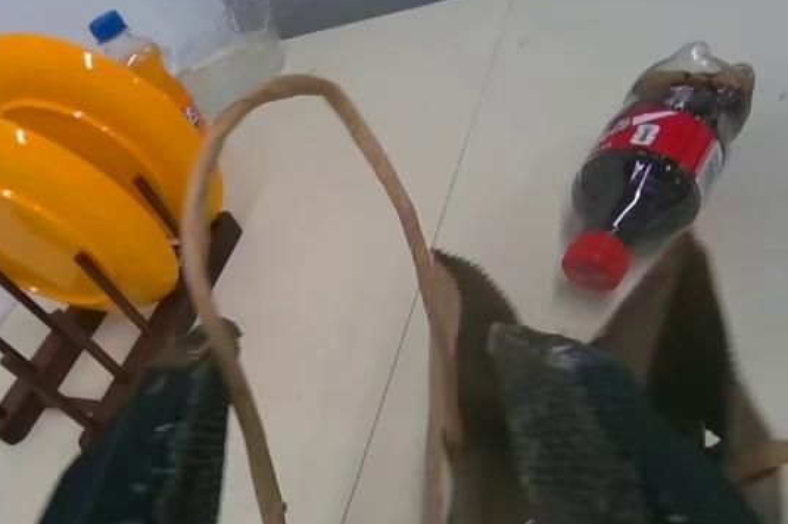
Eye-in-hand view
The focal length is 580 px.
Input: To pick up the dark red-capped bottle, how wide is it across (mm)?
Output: 56
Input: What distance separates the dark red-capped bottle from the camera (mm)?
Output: 278
